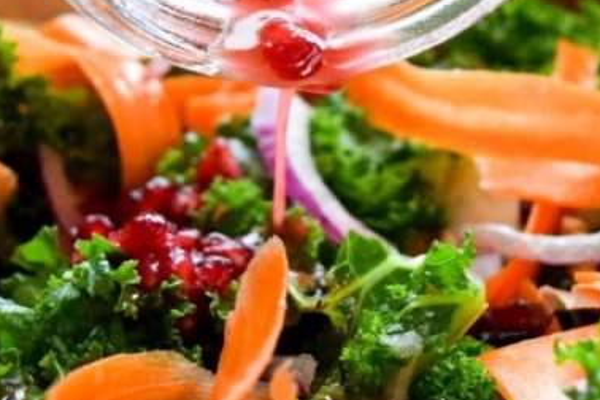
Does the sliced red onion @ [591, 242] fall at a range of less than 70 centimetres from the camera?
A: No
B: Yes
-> B: Yes
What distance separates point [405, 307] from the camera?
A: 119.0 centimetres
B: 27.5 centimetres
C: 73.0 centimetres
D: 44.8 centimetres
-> B: 27.5 centimetres
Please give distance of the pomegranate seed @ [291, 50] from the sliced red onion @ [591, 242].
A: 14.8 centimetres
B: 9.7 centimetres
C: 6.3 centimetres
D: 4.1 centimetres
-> C: 6.3 centimetres
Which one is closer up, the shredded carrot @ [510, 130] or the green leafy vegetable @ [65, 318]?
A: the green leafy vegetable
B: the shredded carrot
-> A: the green leafy vegetable
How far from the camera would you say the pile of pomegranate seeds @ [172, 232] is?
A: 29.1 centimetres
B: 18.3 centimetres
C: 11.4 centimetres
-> A: 29.1 centimetres
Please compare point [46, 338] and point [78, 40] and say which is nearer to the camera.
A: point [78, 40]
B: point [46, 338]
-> B: point [46, 338]
